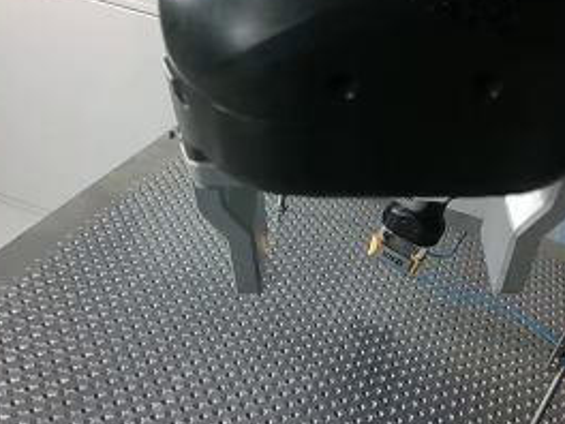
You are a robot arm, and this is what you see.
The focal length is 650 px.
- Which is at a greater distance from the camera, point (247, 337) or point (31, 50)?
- point (31, 50)
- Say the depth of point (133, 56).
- 5.4 feet
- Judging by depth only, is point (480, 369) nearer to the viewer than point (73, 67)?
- yes
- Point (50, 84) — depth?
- 5.8 feet
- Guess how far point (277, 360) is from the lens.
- 2.3 feet
